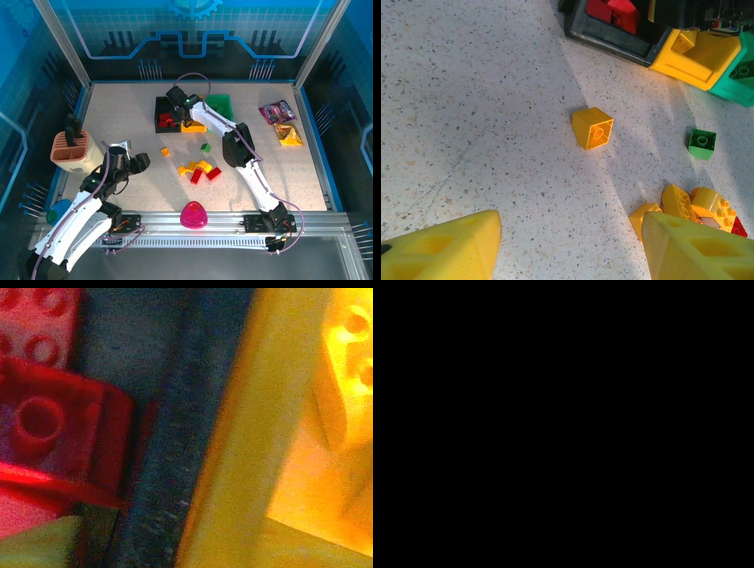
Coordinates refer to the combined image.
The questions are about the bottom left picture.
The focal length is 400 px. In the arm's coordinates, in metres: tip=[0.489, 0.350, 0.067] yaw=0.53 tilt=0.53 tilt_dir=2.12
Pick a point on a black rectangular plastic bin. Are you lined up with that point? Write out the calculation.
Black rectangular plastic bin: pixel (121, 291)
Spot straight below the gripper: (148, 533)
Error right in the picture ≈ -0.009 m
Error up in the picture ≈ 0.071 m
Picture right, in the arm's axes = (cos(yaw), sin(yaw)) = (cos(0.53), sin(0.53)) = (0.863, 0.506)
Picture up, in the arm's axes = (-sin(yaw), cos(yaw)) = (-0.506, 0.863)
Move = error right · picture right + error up · picture up = -0.009 · (0.863, 0.506) + 0.071 · (-0.506, 0.863) = (-0.044, 0.057) m
Goal = tip + move = (0.489, 0.350) + (-0.044, 0.057) = (0.445, 0.407) m
Length of the move = √((-0.044)² + 0.057²) = 0.072 m
Lined up (within 0.02 m)? 0.072 ≥ 0.02, so no
